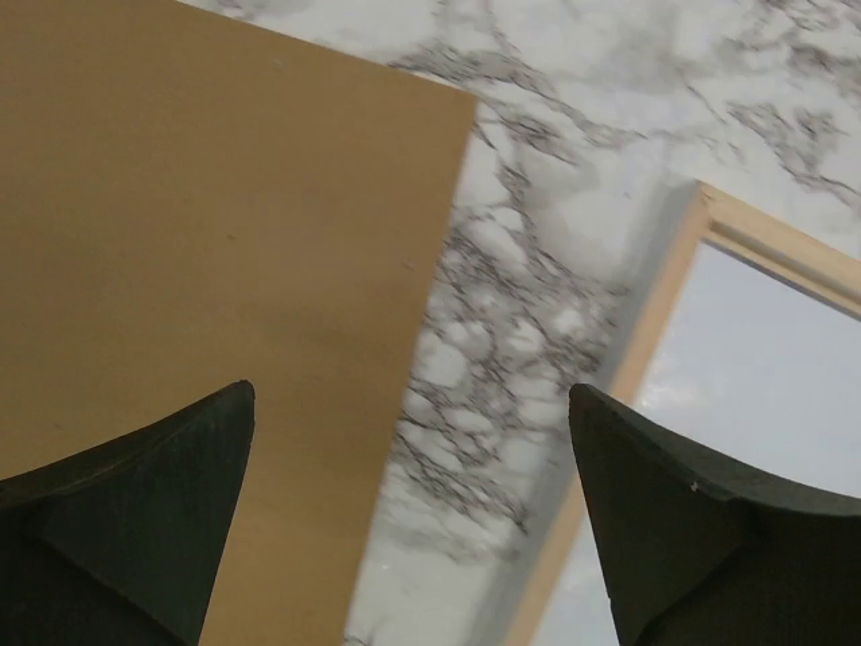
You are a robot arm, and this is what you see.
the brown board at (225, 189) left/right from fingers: left by 0.092 metres
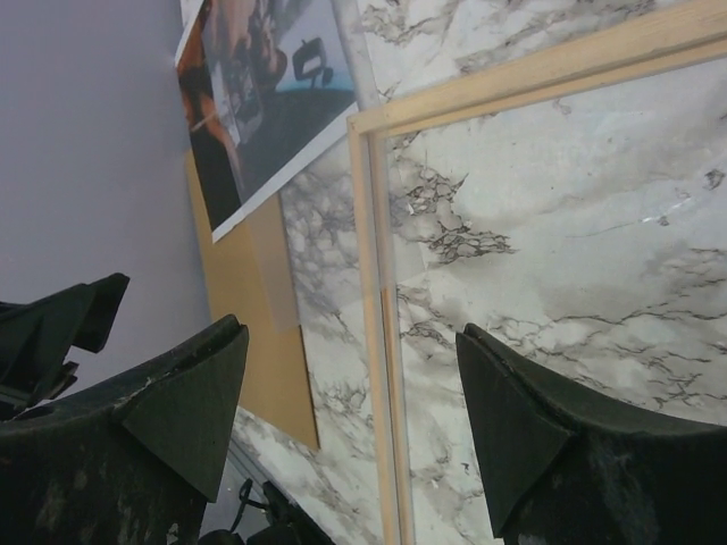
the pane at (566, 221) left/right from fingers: right by 0.113 metres
